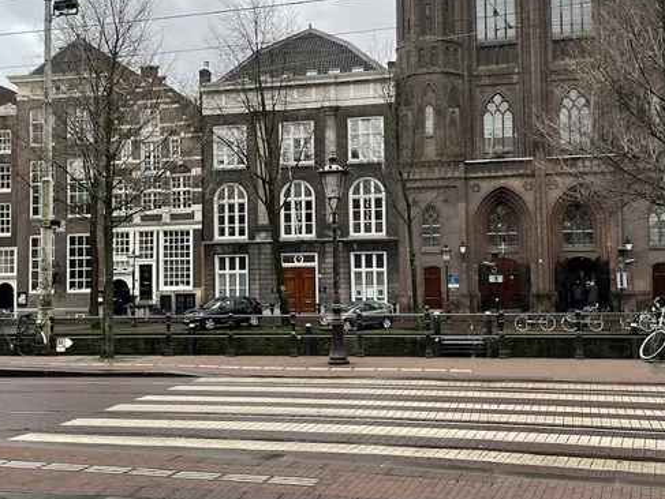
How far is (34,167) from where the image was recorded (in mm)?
39951

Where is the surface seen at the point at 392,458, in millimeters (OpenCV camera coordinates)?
(640, 2270, 9158)

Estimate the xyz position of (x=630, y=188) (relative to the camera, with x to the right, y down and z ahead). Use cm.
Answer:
(833, -171, 2429)

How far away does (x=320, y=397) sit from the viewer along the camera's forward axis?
14.0 m

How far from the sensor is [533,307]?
45768mm

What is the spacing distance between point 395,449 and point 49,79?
17805 mm

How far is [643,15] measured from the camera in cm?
1956

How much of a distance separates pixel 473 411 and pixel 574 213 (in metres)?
36.7

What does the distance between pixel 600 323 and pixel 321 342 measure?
1377cm

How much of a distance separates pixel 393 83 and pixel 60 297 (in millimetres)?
23520

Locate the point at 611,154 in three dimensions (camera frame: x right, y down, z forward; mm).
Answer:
(6783, -2328, 21089)

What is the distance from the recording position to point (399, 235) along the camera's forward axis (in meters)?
46.9

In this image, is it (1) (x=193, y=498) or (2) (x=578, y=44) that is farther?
(2) (x=578, y=44)

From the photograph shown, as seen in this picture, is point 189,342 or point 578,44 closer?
point 189,342

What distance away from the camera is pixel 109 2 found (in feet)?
72.1

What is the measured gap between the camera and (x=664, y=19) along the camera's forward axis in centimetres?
1879

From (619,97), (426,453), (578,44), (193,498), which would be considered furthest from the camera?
(578,44)

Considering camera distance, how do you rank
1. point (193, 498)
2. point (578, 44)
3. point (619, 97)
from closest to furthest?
point (193, 498), point (619, 97), point (578, 44)

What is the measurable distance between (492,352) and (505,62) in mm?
30433

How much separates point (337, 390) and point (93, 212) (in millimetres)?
17259

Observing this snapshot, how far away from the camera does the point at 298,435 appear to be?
10.5 meters

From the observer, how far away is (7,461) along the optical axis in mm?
8984

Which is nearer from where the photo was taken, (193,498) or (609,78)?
(193,498)
